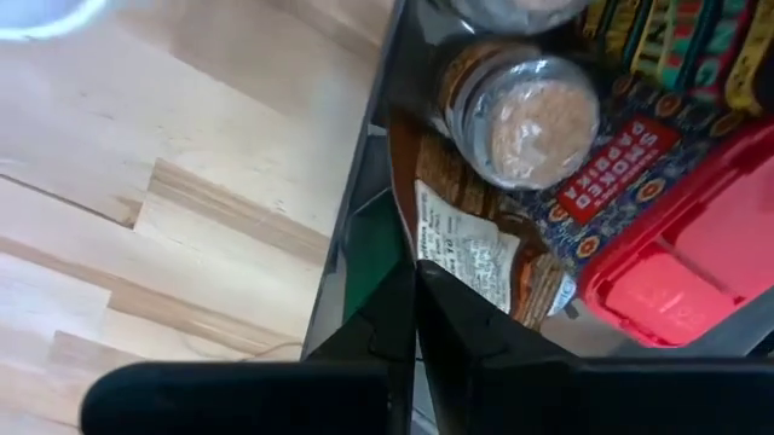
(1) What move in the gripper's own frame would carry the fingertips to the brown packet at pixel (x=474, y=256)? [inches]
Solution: 0.7 right, 0.0 up, 0.6 forward
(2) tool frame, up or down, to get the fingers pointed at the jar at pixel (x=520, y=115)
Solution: up
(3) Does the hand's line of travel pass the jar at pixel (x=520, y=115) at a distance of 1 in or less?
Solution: nope
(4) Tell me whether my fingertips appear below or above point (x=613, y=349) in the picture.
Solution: above
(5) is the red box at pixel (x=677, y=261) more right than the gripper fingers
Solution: yep
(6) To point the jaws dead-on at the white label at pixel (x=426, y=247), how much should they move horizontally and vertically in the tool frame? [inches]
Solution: 0.1 right, 0.2 up
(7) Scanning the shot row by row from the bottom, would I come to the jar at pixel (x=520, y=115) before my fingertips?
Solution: nope
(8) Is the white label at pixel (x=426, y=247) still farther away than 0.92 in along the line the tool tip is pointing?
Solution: nope
